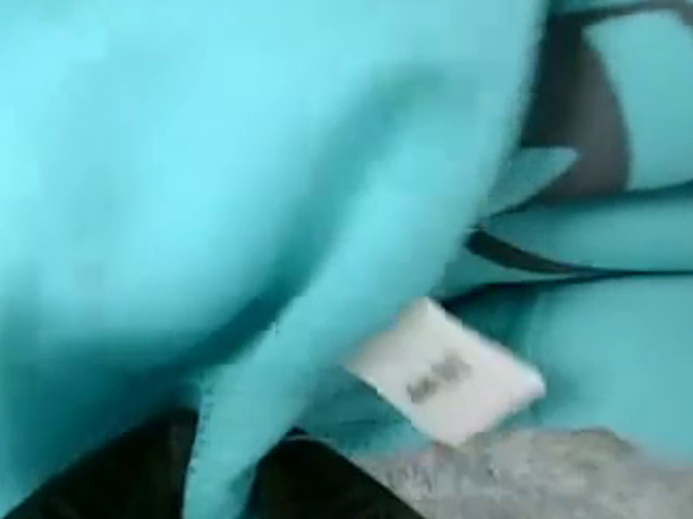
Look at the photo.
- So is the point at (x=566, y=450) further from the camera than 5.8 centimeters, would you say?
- Yes
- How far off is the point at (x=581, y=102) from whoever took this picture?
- Approximately 11.2 centimeters
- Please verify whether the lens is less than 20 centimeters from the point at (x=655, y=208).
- Yes
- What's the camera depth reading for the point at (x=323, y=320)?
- Approximately 11.5 centimeters
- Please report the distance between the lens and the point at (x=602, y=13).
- Approximately 11.3 centimeters
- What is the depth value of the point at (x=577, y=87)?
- Approximately 11.2 centimeters
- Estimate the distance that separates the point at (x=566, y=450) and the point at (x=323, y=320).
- Approximately 4.8 centimeters
